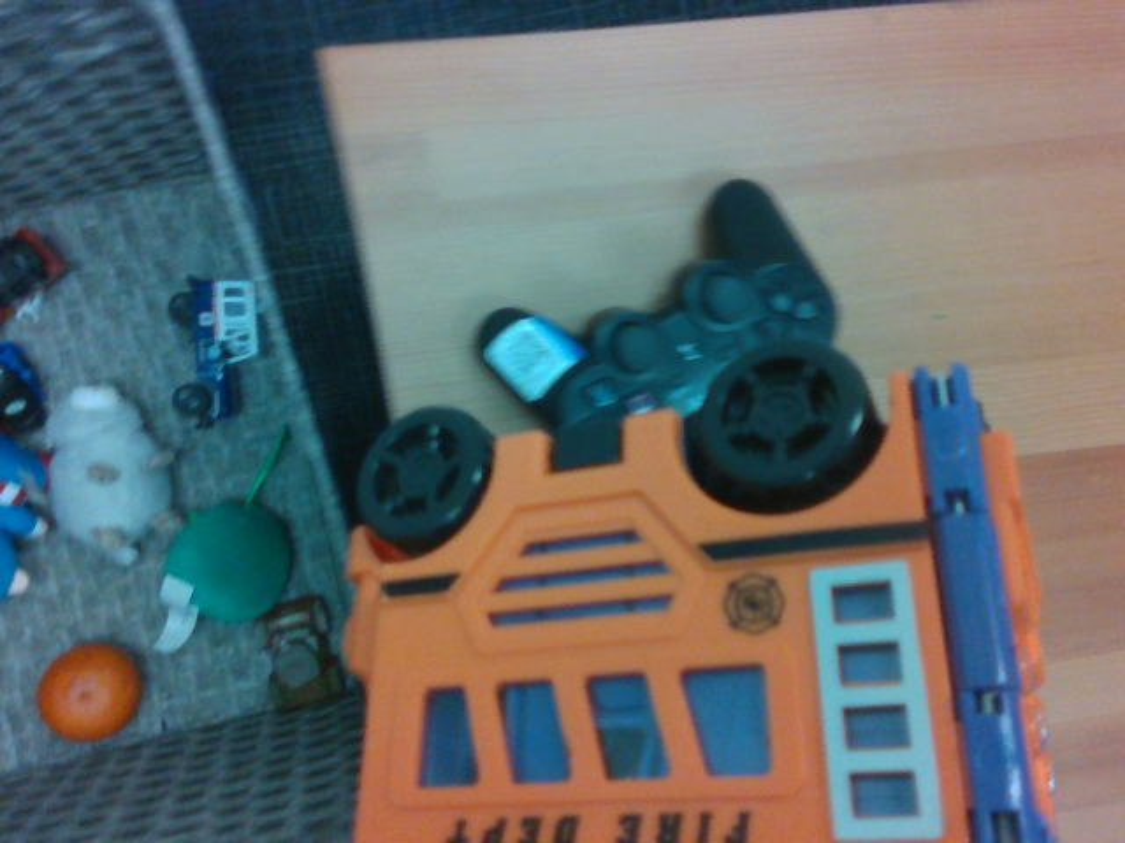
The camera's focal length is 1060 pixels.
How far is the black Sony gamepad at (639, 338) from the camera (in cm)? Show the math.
Physical span ≈ 13.1 cm
Opposite edges: (526, 402), (802, 248)
Span in the image = sqrt((802 - 526)^2 + (402 - 248)^2) = 316 px
Depth = focal length * physical span / span in the image = 1060 * 13.1 / 316 = 43.9 cm
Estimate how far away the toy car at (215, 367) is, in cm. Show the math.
Physical span ≈ 11.3 cm
Opposite edges: (212, 282), (217, 421)
Span in the image = sqrt((217 - 212)^2 + (421 - 282)^2) = 139 px
Depth = focal length * physical span / span in the image = 1060 * 11.3 / 139 = 86.2 cm
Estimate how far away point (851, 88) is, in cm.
49.0
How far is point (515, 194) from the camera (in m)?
0.474
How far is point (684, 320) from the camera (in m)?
0.431
